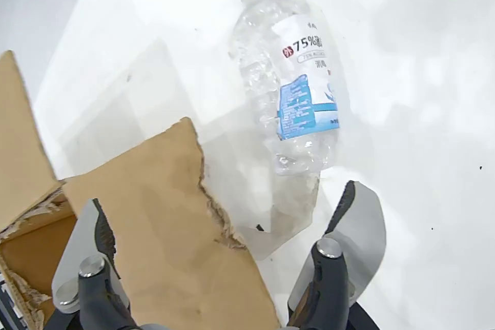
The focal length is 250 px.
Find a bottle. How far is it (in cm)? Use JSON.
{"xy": [276, 44], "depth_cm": 19.0}
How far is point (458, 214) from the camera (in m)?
0.20
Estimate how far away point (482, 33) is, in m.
0.16
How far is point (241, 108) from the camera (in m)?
0.27
